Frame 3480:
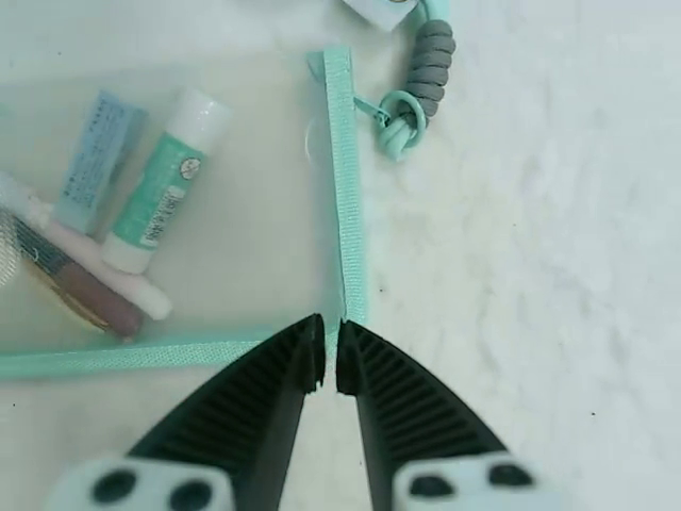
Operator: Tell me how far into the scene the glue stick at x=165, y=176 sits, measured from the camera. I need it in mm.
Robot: 204
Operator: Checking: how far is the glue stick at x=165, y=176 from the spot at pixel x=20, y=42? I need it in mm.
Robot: 96
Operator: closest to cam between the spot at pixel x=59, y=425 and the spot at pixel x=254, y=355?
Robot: spot at pixel x=254, y=355
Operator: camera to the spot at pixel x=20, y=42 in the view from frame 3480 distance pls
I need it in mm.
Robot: 215
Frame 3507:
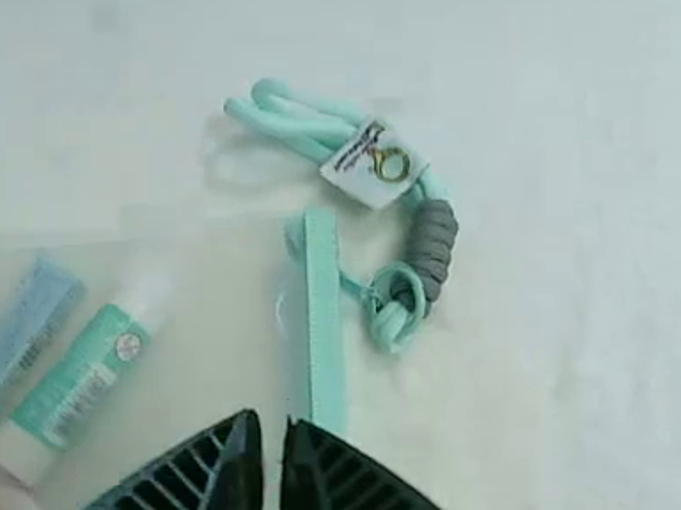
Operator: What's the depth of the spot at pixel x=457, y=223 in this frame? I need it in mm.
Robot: 288
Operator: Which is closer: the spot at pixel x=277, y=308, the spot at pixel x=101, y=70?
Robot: spot at pixel x=277, y=308
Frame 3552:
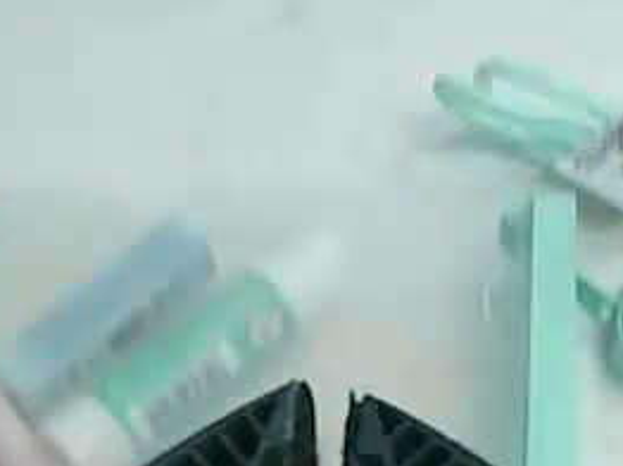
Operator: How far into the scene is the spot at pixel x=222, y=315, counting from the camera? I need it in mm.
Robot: 279
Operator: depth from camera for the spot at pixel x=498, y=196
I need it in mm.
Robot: 312
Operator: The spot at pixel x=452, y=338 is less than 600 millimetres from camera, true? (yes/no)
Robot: yes
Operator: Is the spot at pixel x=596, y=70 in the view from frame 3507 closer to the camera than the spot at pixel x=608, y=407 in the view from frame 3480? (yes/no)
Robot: no
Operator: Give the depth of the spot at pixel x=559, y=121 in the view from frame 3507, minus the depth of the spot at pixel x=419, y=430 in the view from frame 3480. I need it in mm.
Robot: 222
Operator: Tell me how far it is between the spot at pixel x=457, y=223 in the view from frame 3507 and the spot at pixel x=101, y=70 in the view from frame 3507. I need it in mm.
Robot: 167
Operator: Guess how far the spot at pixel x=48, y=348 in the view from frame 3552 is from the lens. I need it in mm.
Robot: 275
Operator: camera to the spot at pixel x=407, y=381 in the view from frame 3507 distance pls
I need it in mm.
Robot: 265
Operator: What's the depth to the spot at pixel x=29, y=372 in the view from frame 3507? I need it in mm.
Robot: 273
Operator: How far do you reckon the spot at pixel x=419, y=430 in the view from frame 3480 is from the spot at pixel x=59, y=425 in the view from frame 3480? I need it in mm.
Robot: 210
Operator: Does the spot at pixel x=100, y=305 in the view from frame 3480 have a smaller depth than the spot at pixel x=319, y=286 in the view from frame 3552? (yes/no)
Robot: yes
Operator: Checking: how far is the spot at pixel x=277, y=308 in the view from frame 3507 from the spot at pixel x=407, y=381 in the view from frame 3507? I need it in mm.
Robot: 53
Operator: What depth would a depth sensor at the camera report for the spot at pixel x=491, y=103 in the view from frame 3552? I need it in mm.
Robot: 335
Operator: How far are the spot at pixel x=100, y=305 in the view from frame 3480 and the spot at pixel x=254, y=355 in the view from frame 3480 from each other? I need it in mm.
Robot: 133
